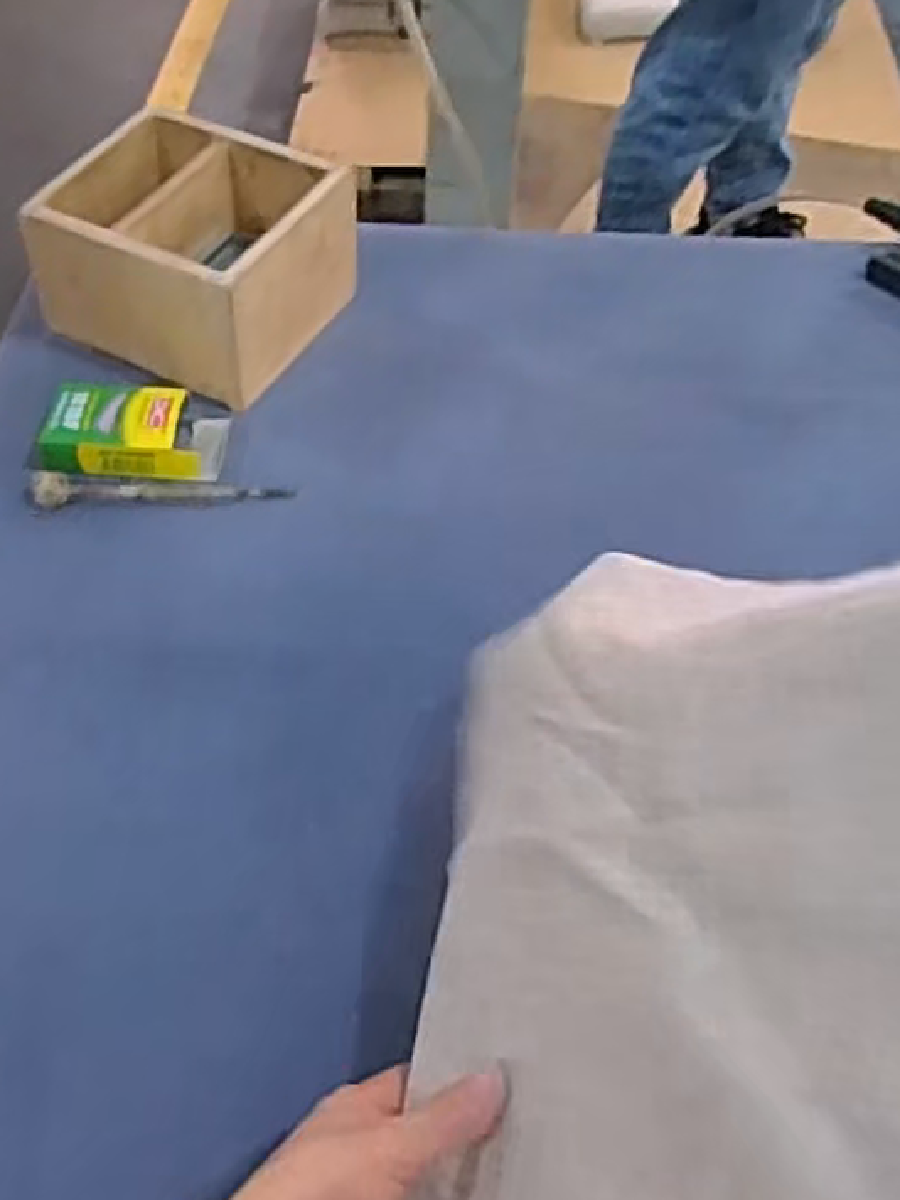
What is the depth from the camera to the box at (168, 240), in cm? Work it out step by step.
Edge pixels: (43, 187), (341, 311)
True size across the view ≈ 27.8 cm
Size in pixels = √((341 - 43)² + (311 - 187)²) = 323 px
Focal length ≈ 1240 px
Depth = focal length × true size / size in pixels = 1240 × 27.8 / 323 = 106.7 cm
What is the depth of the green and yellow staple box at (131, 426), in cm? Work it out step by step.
Edge pixels: (39, 429), (229, 435)
True size across the view ≈ 15.5 cm
Size in pixels = √((229 - 39)² + (435 - 429)²) = 190 px
Depth = focal length × true size / size in pixels = 1240 × 15.5 / 190 = 101.2 cm
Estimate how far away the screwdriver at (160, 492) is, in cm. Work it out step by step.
Edge pixels: (26, 490), (292, 490)
True size across the view ≈ 21.3 cm
Size in pixels = 292 - 26 = 266 px
Depth = focal length × true size / size in pixels = 1240 × 21.3 / 266 = 99.3 cm
